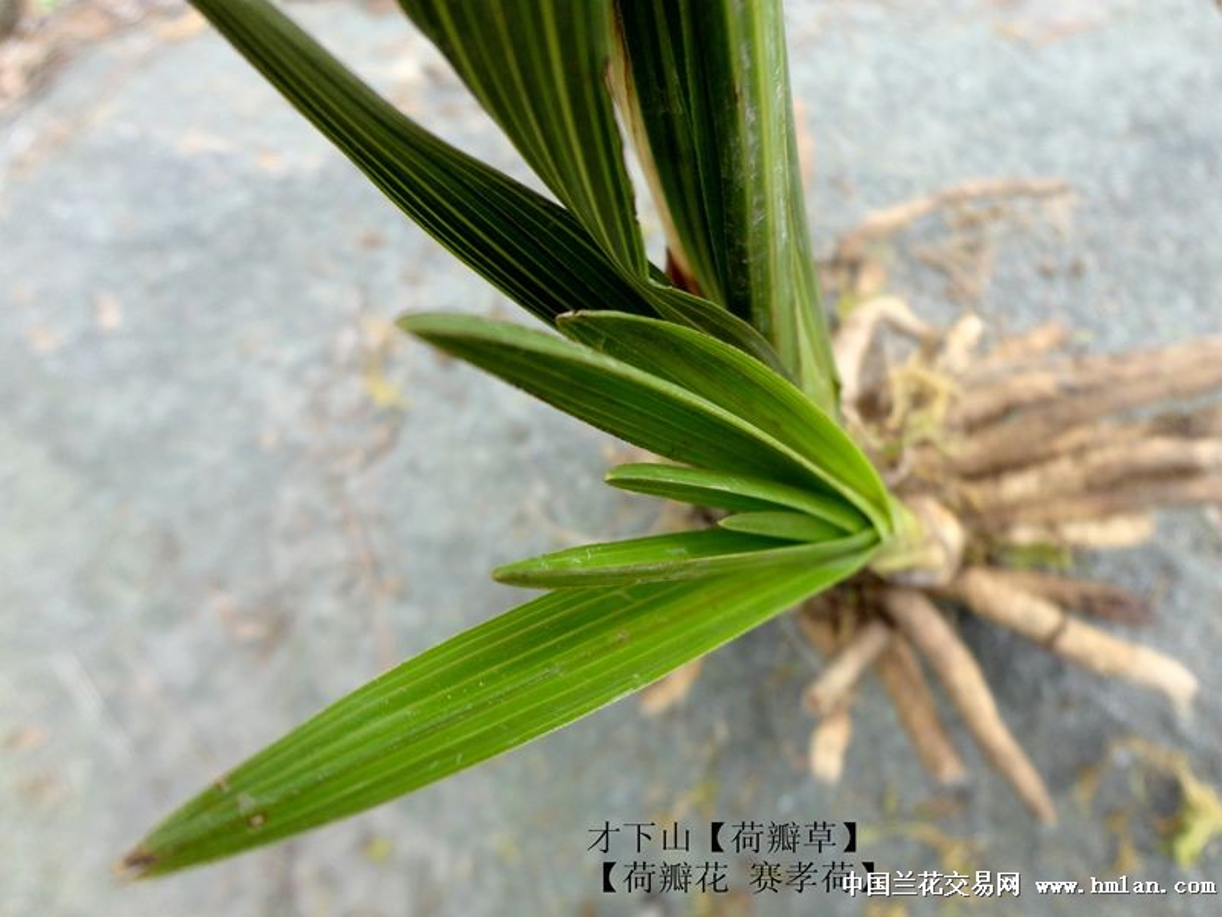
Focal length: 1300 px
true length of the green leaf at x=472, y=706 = 3 inches
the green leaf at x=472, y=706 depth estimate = 5 inches
